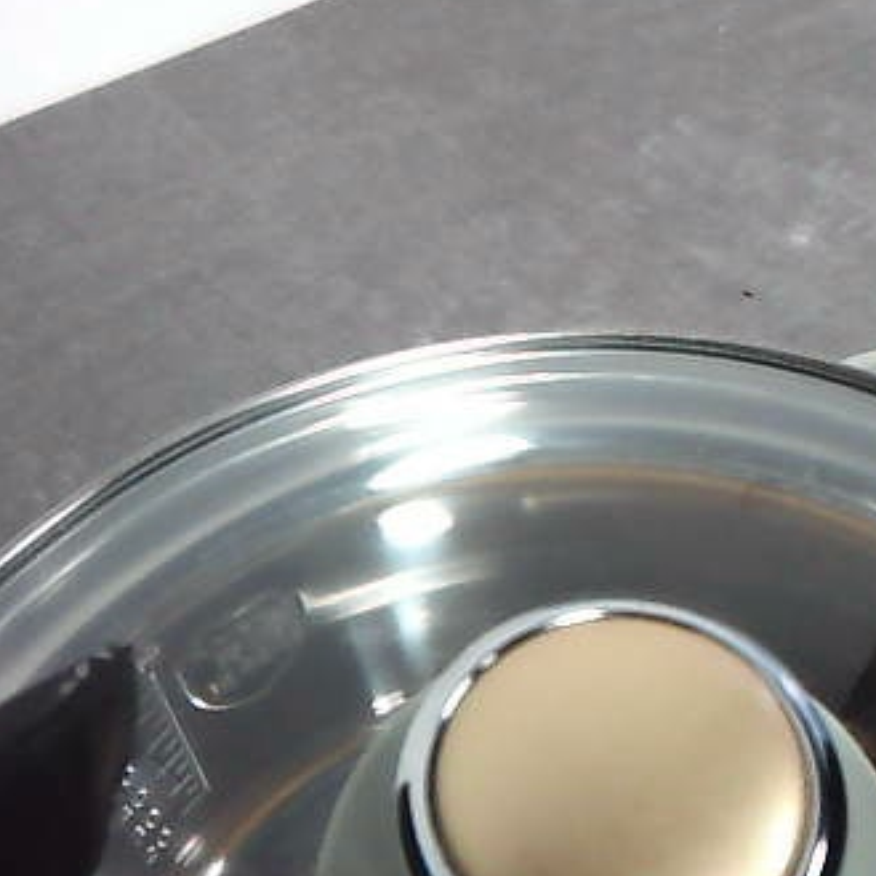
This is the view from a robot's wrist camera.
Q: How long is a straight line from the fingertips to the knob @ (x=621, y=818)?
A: 0.7 in
